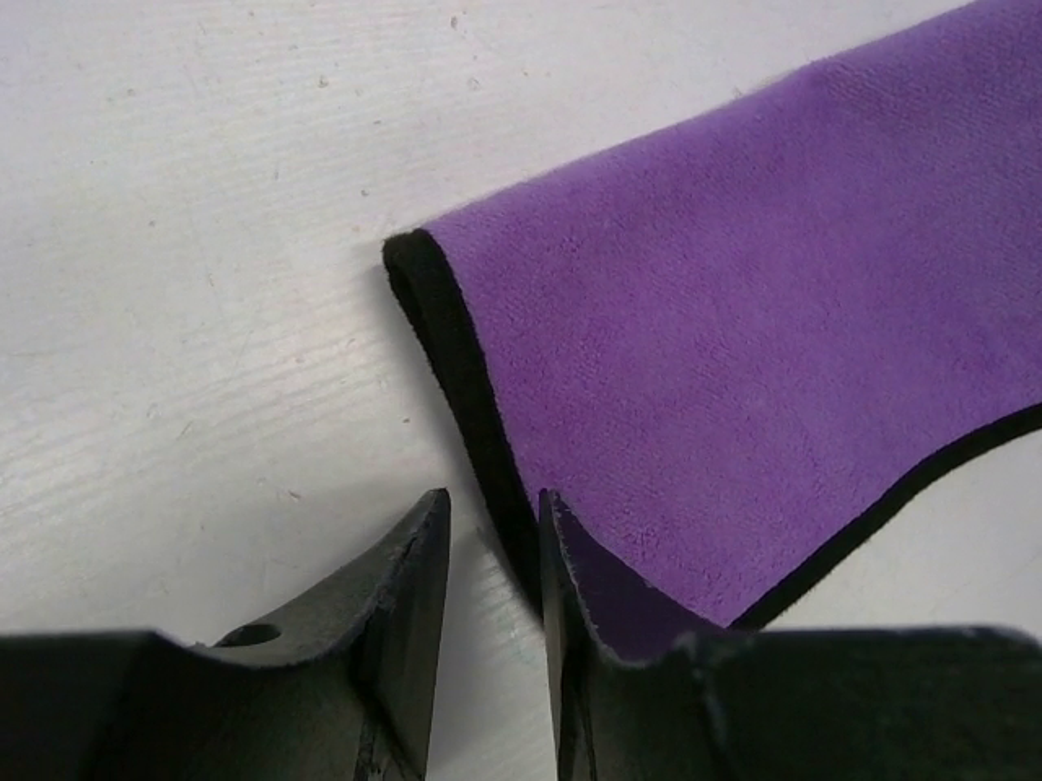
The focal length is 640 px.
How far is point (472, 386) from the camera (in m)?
0.159
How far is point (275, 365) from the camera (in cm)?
15.2
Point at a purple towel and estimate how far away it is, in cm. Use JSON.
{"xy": [739, 326], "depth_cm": 19.6}
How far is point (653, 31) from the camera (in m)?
0.208
